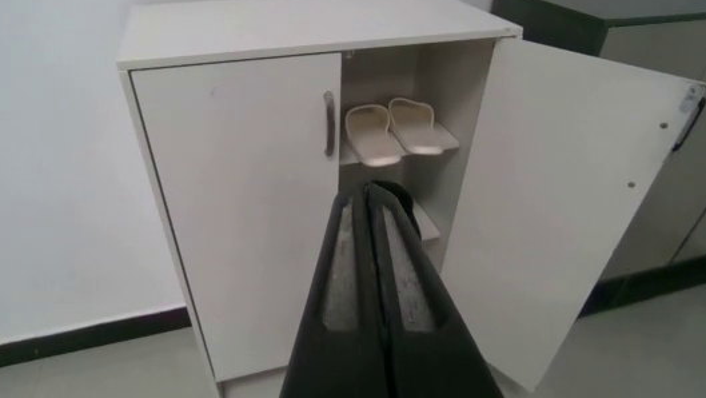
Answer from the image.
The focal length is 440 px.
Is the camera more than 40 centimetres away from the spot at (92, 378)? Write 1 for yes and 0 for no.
1
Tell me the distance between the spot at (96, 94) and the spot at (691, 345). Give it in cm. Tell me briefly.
Straight line: 148.0 centimetres.
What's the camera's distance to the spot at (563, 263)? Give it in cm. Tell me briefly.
67.5 centimetres from the camera.
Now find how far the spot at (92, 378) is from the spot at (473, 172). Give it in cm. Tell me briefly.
The distance is about 92.3 centimetres.
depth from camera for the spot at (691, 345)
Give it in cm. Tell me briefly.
I'd say 116.0 centimetres.
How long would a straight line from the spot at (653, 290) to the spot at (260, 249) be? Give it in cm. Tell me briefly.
Roughly 114.9 centimetres.
